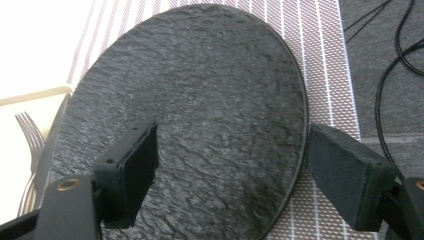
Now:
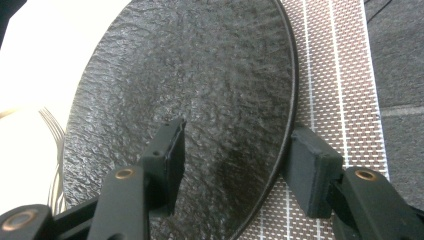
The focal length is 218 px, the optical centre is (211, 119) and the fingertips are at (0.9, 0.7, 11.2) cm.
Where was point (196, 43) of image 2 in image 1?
[208, 71]
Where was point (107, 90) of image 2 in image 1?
[106, 102]
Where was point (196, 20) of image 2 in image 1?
[209, 51]
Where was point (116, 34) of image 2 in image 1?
[122, 50]
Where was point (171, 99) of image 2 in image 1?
[181, 119]
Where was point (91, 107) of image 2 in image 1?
[87, 118]
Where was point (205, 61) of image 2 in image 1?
[218, 89]
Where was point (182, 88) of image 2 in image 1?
[193, 110]
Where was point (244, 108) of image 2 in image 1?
[258, 135]
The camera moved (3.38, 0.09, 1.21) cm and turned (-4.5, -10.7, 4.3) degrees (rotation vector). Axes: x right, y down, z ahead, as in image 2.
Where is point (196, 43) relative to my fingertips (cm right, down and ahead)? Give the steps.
In image 1: (208, 71)
Lens distortion: small
Without the rotation = (208, 71) rotated by (4.5, 10.7, -4.3) degrees = (245, 51)
Disparity in x = 245 - 196 = 49 px
Pixels from centre = 245 - 211 = 34 px
Depth = (focal length · move right - pixels from centre · move ahead) / disparity = (218 · 3.38 - 34 · 1.21) / 49 = (736.84 - 41.14) / 49 = 695.7 / 49 = 14.2 cm
Right of the camera = (x - centre x) · depth / focal length = (196 - 211) · 14.2 / 218 = -1.0 cm
Down from the camera = (y - centre y) · depth / focal length = (43 - 119) · 14.2 / 218 = -5.0 cm
From the fingertips = (right, down, depth) - fingertips = (-1.0, -5.0, 14.2) - (0.9, 0.7, 11.2) = (-1.9, -5.7, 3.0) cm
If I closed now, would that point be between the fingertips? no
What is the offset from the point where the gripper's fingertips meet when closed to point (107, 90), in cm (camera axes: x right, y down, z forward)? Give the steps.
In image 1: (106, 102)
Lens distortion: small
Without the rotation = (106, 102) rotated by (4.5, 10.7, -4.3) degrees = (150, 92)
Disparity in x = 150 - 107 = 43 px
Pixels from centre = 150 - 211 = -61 px
Depth = (focal length · move right - pixels from centre · move ahead) / disparity = (218 · 3.38 - (-61) · 1.21) / 43 = (736.84 - (-73.81)) / 43 = 810.65 / 43 = 18.9 cm
Right of the camera = (x - centre x) · depth / focal length = (107 - 211) · 18.9 / 218 = -9.0 cm
Down from the camera = (y - centre y) · depth / focal length = (90 - 119) · 18.9 / 218 = -2.5 cm
From the fingertips = (right, down, depth) - fingertips = (-9.0, -2.5, 18.9) - (0.9, 0.7, 11.2) = (-9.9, -3.2, 7.7) cm
If I closed now, would that point be between the fingertips? no
